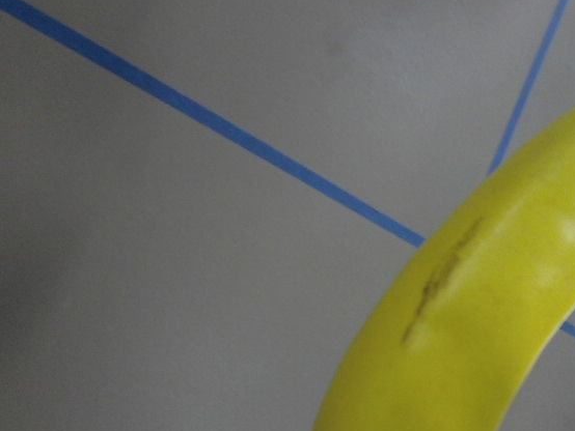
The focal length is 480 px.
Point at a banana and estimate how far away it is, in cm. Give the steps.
Pixel: (430, 376)
Edges: (428, 240), (558, 327)
Size in the image = sqrt((558 - 428)^2 + (327 - 240)^2) = 156 px
Real size: about 3.8 cm
Depth = focal length * real size / size in the image = 480 * 3.8 / 156 = 11.7 cm
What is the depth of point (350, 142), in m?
0.354
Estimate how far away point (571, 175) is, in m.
0.122
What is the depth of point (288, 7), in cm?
31.8
